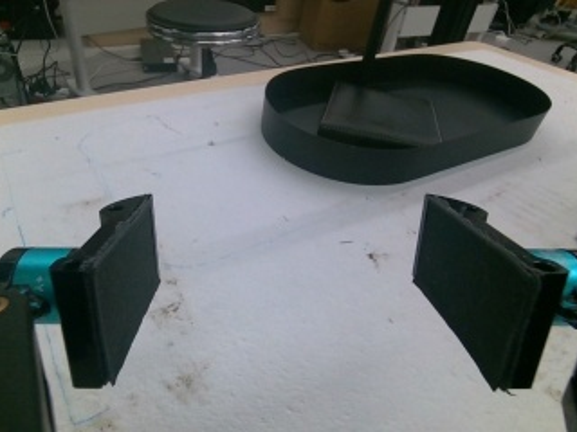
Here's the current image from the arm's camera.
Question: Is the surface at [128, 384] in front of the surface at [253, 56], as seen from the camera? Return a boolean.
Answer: True

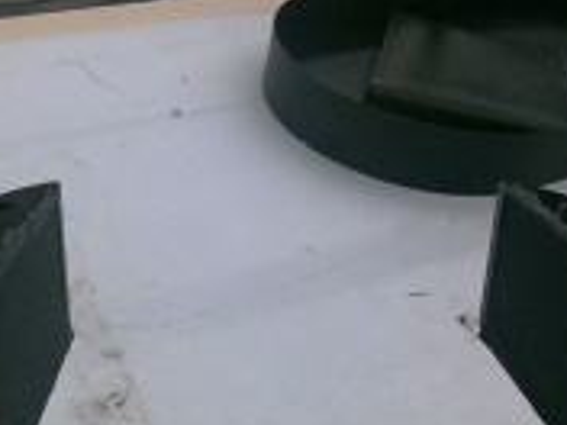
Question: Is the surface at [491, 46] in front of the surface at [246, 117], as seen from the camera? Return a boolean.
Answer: False

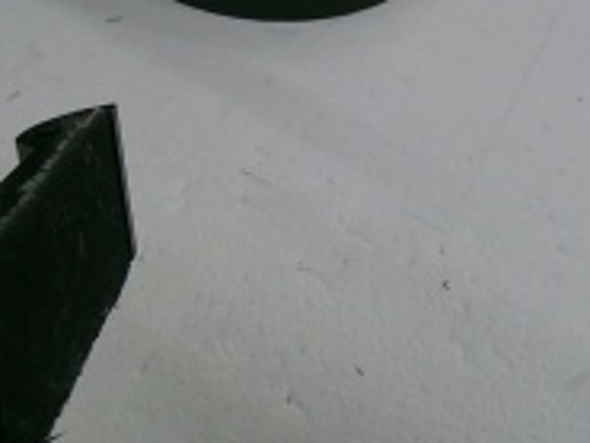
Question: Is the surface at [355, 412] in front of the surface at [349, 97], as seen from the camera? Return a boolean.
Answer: True

